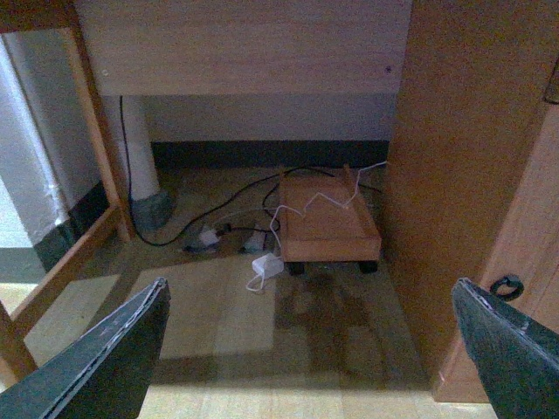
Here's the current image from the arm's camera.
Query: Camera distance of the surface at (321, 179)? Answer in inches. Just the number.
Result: 48.4
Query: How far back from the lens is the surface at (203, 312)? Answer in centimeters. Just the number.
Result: 80.9
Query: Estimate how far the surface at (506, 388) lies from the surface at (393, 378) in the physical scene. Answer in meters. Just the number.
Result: 0.665
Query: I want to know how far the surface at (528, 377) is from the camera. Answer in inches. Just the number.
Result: 2.9
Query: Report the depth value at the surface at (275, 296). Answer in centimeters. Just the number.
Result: 84.4
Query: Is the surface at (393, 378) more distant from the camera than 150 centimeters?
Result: Nope.
